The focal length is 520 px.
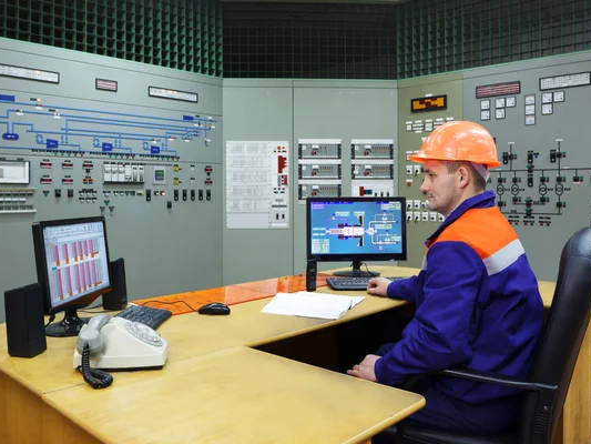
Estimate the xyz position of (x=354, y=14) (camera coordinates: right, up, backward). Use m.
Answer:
(0.79, 2.80, -7.04)

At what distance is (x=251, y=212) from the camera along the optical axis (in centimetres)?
562

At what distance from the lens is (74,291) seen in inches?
71.4

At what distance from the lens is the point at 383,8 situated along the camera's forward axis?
6.42 metres

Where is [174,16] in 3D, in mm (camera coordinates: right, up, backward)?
(-1259, 2141, -5394)

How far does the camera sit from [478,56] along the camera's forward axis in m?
5.48

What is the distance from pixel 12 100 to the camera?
4.25 metres

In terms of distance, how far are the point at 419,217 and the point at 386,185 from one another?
50cm

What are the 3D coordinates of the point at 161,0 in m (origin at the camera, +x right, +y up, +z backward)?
(-1.36, 2.24, -5.25)

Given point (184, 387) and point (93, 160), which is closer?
point (184, 387)

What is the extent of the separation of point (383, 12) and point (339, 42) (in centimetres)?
247

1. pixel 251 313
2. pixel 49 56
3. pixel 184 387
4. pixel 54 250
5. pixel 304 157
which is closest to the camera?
pixel 184 387

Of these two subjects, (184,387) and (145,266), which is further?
(145,266)

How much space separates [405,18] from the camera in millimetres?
5864

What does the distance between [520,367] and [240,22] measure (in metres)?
7.18

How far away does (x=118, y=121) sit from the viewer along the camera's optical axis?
4879 mm

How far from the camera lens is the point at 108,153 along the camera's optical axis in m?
4.83

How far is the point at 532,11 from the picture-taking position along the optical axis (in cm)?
521

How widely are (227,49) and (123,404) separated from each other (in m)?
5.82

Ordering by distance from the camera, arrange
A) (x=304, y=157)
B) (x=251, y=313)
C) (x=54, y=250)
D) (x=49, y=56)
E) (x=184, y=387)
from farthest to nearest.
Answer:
(x=304, y=157) > (x=49, y=56) > (x=251, y=313) > (x=54, y=250) > (x=184, y=387)

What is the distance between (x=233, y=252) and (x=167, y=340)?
3.98 metres

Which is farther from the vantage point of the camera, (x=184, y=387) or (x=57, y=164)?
(x=57, y=164)

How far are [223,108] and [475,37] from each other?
2787 mm
